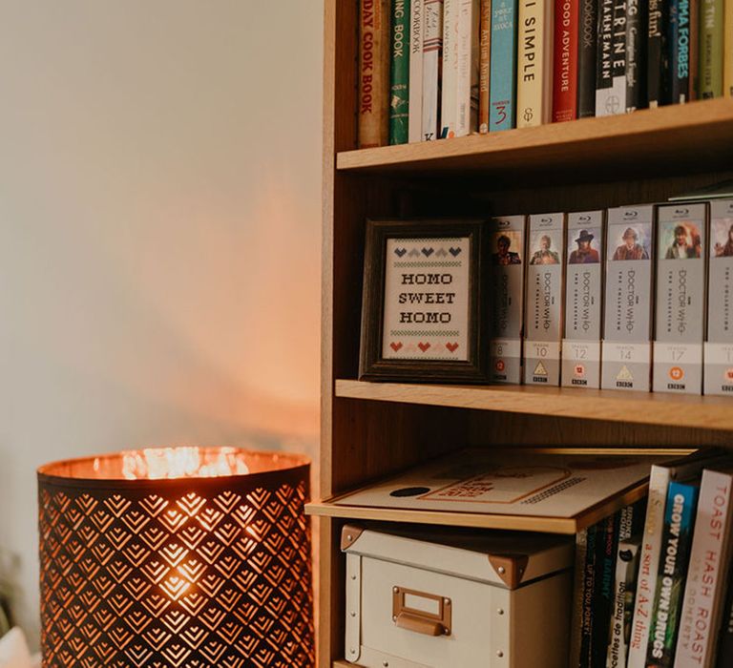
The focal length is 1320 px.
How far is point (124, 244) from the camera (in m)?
1.936
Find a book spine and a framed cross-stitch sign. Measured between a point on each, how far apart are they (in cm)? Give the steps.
Book spine: at (680, 300), depth ≈ 126.7 cm
Framed cross-stitch sign: at (424, 301), depth ≈ 137.2 cm
Offset across the image ≈ 24.2 cm
Depth offset = 137.2 - 126.7 = 10.5 cm
Straight-line distance = √(offset across the image² + depth offset²) = √(24.2² + 10.5²) = 26.4 cm
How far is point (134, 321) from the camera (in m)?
1.929
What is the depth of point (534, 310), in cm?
135.0
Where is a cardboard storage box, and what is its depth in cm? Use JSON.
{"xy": [457, 599], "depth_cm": 130.1}
